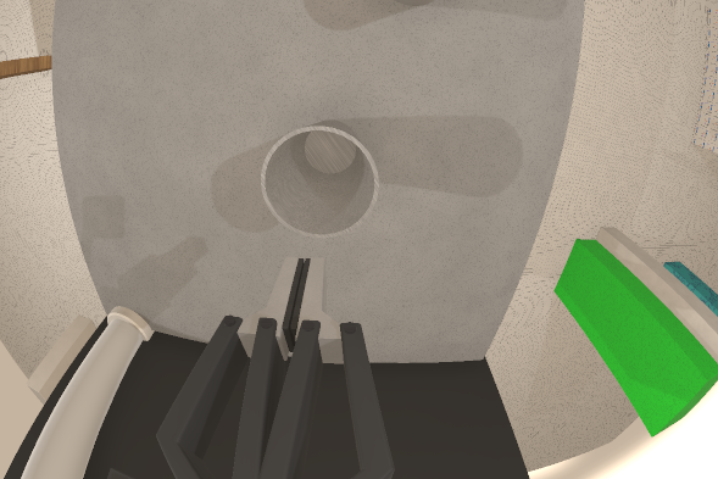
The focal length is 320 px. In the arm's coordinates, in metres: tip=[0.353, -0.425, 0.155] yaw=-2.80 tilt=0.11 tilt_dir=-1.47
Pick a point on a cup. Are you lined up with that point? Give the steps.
Cup: at (319, 180)
Going straight down, the gripper lands at: (331, 165)
Error right in the picture ≈ -0.011 m
Error up in the picture ≈ -0.009 m
Picture right, in the arm's axes = (cos(yaw), sin(yaw)) = (cos(-2.80), sin(-2.80)) = (-0.942, -0.335)
Picture up, in the arm's axes = (-sin(yaw), cos(yaw)) = (0.335, -0.942)
Move = error right · picture right + error up · picture up = -0.011 · (-0.942, -0.335) + (-0.009) · (0.335, -0.942) = (0.007, 0.012) m
Goal = tip + move = (0.353, -0.425) + (0.007, 0.012) = (0.360, -0.413) m
Distance to move = √(0.007² + 0.012²) = 0.014 m
Lined up (within 0.02 m)? 0.014 < 0.02, so yes
